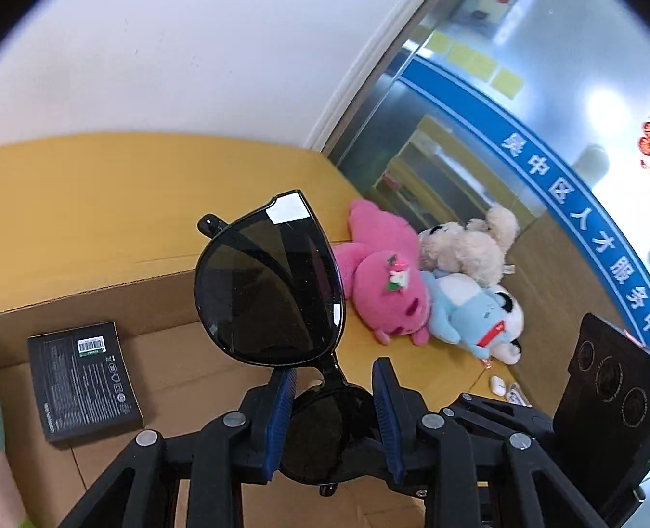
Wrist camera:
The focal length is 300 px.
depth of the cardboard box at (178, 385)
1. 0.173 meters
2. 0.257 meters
2.
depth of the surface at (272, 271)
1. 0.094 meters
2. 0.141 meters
1.
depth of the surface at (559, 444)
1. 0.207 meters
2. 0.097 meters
2.
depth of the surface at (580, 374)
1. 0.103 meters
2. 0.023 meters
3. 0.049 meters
1.
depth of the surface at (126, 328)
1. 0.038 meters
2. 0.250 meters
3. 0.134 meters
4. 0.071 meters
2.
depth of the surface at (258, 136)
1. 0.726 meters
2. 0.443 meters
1.
